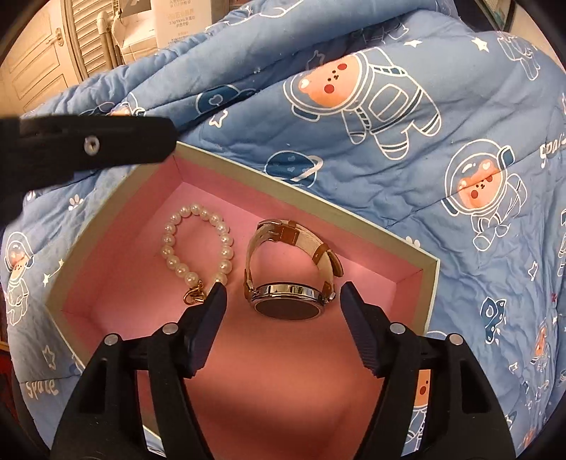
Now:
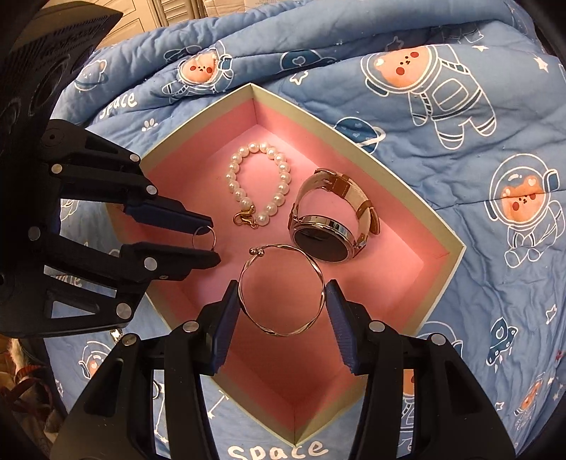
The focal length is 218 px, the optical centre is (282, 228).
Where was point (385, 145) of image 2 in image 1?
[324, 174]
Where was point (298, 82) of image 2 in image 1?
[218, 124]
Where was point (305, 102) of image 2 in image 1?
[229, 146]
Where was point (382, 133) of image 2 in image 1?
[319, 161]
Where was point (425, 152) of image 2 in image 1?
[370, 169]
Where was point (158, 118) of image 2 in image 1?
[82, 192]
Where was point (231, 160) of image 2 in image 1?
[164, 231]
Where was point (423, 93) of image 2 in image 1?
[359, 107]
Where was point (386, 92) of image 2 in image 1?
[317, 116]
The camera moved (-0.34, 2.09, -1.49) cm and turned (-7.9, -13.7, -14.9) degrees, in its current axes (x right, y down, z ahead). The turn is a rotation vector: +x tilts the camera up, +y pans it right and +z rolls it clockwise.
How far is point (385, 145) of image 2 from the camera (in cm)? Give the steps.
In image 1: (324, 174)
Lens distortion: too large to triangulate
Depth by eye: about 16.6 cm
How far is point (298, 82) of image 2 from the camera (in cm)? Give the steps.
In image 1: (218, 124)
Lens distortion: too large to triangulate
Depth by eye: about 17.5 cm
